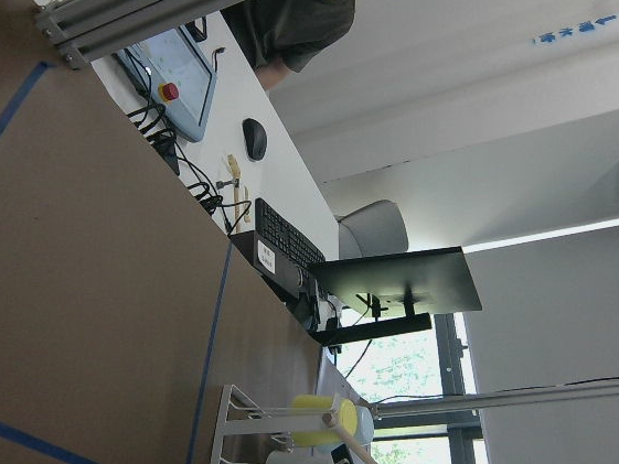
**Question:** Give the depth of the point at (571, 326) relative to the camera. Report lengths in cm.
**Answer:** ~249.9 cm

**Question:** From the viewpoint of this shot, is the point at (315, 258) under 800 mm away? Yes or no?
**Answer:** no

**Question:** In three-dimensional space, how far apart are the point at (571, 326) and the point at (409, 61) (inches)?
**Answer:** ~60.9 in

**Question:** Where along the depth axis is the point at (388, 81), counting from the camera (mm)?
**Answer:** ~2567 mm

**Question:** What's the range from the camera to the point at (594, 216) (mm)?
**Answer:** ~2642 mm

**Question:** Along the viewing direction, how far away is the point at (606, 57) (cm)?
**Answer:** ~225.9 cm

